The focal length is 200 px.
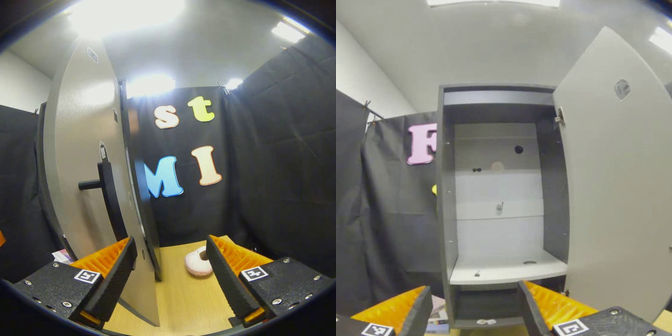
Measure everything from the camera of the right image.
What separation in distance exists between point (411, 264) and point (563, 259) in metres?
0.490

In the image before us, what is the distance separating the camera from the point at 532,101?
1.033 ft

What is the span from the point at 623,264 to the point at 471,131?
395 millimetres

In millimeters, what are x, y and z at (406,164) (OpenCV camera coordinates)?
(-335, -18, 599)

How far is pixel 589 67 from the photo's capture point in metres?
0.205

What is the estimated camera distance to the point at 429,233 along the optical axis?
539 millimetres

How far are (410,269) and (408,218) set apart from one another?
0.204 m

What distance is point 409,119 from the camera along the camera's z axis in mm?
657

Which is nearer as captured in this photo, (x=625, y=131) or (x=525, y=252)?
(x=625, y=131)

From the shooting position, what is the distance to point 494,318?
0.256 m

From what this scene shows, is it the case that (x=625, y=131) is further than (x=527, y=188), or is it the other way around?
(x=527, y=188)

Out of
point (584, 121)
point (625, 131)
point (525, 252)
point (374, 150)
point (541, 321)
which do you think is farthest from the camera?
point (374, 150)

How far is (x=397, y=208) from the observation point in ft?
1.798

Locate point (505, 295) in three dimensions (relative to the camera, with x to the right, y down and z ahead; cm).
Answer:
(1.7, 33.1, 35.1)

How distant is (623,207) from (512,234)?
26.5 centimetres

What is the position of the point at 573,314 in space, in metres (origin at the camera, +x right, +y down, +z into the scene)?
(0.045, 0.088, 0.072)

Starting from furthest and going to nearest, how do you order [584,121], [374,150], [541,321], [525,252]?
[374,150] → [525,252] → [584,121] → [541,321]

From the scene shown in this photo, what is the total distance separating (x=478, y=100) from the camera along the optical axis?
0.300 meters

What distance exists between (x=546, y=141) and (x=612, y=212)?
0.231 metres

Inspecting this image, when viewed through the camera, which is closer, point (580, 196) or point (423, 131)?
point (580, 196)

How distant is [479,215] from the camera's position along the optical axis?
0.384 m

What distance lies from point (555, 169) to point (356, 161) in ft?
2.204

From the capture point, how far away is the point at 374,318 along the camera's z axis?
0.053 m
